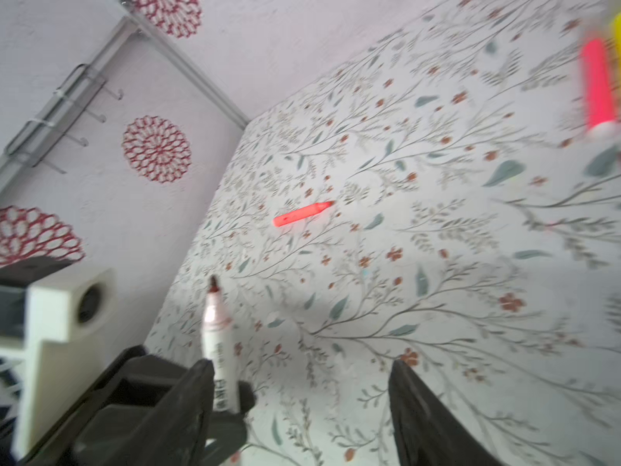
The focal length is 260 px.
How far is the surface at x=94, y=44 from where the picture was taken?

0.591 metres

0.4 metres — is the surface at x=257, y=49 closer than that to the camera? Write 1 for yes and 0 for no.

0

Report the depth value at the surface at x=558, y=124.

0.237 metres

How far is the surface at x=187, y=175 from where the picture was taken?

0.747 metres

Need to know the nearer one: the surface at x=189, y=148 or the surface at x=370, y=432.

the surface at x=370, y=432

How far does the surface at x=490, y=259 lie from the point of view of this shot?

0.225 metres

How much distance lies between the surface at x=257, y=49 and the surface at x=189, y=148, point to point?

0.321 metres

